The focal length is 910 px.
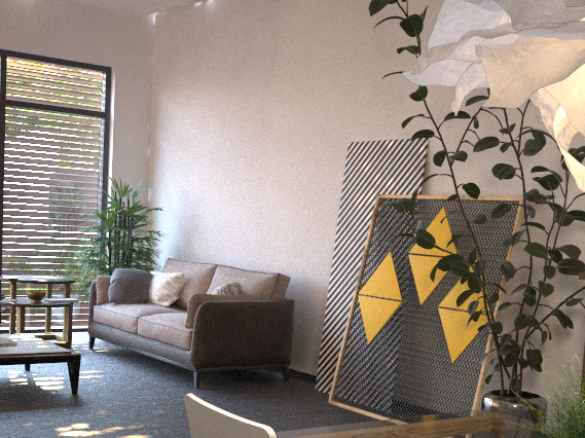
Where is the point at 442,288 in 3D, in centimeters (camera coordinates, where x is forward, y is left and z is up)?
(614, -102, -47)

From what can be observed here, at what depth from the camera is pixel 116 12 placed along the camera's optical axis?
1031cm

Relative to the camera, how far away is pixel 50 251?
33.2 ft

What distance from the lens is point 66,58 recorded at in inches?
394

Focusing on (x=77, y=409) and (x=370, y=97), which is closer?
(x=77, y=409)

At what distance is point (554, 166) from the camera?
18.5ft

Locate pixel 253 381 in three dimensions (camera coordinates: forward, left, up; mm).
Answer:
(7571, 327, -1360)

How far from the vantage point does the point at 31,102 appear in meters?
10.00

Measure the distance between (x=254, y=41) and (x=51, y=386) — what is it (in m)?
3.70

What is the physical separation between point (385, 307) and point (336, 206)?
1.27 m

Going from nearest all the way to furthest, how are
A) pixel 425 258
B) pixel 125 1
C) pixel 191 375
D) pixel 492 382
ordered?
pixel 492 382 < pixel 425 258 < pixel 191 375 < pixel 125 1

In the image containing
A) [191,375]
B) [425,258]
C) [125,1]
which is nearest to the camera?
[425,258]

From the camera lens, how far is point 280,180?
8281mm

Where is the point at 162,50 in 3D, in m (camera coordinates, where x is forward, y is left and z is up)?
(10.37, 1.40, 1.82)

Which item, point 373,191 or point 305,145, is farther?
point 305,145

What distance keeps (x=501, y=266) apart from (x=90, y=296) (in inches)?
197

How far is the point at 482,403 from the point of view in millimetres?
5349

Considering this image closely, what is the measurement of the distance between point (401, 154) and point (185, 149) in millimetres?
3547

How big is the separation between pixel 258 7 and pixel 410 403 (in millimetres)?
4284

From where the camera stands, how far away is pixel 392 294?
655 centimetres

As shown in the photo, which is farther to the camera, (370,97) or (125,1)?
(125,1)

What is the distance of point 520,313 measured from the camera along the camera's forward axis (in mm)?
5335

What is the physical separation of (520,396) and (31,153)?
641cm
